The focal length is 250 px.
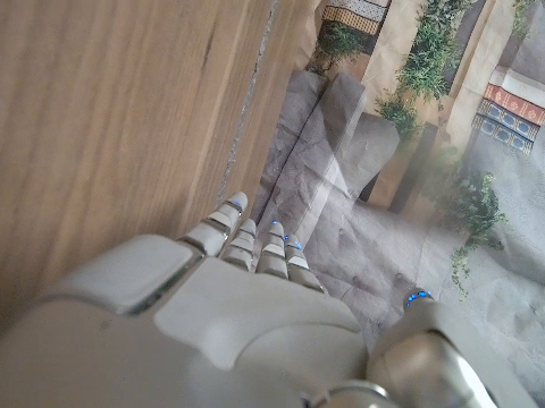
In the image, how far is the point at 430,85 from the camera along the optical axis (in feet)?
1.665

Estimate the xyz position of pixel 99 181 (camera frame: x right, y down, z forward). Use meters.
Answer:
(-0.074, -0.009, 0.119)

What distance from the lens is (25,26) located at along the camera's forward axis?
7.8cm

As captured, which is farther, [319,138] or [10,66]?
[319,138]

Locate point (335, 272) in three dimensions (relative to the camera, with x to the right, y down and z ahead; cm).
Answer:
(13.6, 13.5, 52.4)

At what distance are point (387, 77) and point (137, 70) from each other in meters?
0.524

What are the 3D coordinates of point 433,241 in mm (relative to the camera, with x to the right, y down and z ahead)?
(361, 79, 533)

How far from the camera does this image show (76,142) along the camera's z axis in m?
0.103

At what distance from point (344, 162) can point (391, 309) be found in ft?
1.015

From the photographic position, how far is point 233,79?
0.779ft

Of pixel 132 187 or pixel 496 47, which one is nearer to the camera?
pixel 132 187

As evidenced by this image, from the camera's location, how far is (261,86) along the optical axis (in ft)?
1.117

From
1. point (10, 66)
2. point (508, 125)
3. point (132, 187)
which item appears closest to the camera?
point (10, 66)

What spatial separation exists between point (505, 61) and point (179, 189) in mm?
684

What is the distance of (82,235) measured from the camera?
4.65 inches

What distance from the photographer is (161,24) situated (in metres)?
0.128

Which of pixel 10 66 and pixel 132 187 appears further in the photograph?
pixel 132 187

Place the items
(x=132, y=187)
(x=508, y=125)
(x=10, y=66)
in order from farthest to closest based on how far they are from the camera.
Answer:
1. (x=508, y=125)
2. (x=132, y=187)
3. (x=10, y=66)

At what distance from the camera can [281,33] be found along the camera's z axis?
36.3cm

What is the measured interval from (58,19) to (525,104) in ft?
2.407

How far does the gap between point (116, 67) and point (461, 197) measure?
0.596 m

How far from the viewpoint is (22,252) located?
9.5cm

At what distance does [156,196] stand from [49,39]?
9.2cm
